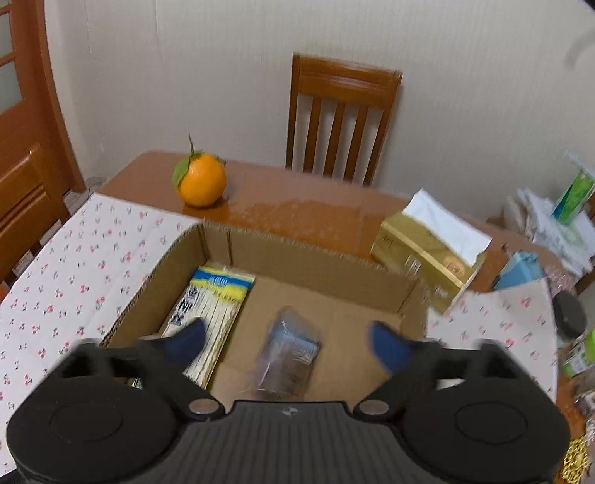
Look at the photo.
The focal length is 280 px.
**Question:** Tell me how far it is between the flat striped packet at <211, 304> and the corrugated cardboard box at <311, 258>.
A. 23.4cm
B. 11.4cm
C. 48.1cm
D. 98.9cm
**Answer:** B

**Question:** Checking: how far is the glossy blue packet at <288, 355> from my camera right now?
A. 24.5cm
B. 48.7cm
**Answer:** A

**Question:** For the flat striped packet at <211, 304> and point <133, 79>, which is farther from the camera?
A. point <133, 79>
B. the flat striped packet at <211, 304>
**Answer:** A

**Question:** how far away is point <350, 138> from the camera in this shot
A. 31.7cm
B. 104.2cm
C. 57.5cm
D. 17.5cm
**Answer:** B

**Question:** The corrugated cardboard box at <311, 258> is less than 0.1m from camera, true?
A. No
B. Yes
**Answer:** A

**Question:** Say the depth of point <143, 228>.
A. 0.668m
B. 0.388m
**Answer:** B

